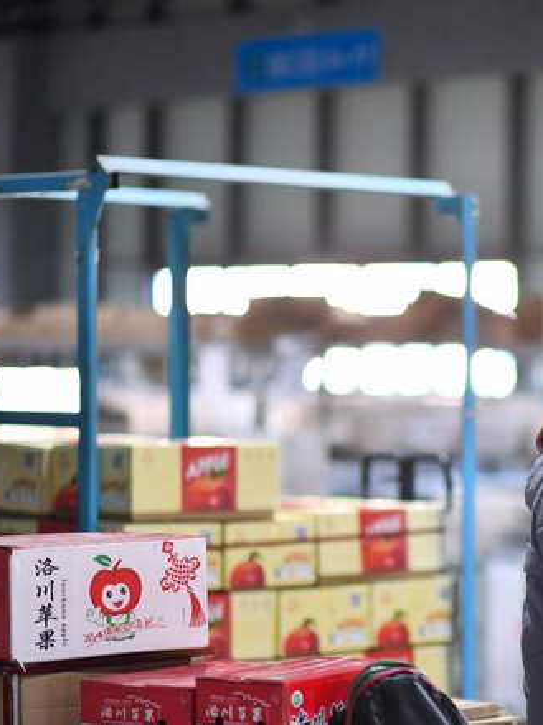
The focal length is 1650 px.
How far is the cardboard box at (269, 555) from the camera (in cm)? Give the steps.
Edges: (222, 551), (316, 551)
Physical span ≈ 33.2 cm
Span in pixels = 316 - 222 = 94 px
Depth = focal length · physical span / span in pixels = 1650 · 33.2 / 94 = 582.8 cm
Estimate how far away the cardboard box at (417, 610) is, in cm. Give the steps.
Edges: (371, 610), (453, 610)
Physical span ≈ 32.0 cm
Span in pixels = 453 - 371 = 82 px
Depth = focal length · physical span / span in pixels = 1650 · 32.0 / 82 = 643.9 cm
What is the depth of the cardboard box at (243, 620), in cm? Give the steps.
Edges: (243, 590), (243, 660)
Physical span ≈ 24.4 cm
Span in pixels = 660 - 590 = 70 px
Depth = focal length · physical span / span in pixels = 1650 · 24.4 / 70 = 575.1 cm
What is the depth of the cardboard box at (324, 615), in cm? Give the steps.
Edges: (277, 619), (370, 619)
Physical span ≈ 34.3 cm
Span in pixels = 370 - 277 = 93 px
Depth = focal length · physical span / span in pixels = 1650 · 34.3 / 93 = 608.5 cm
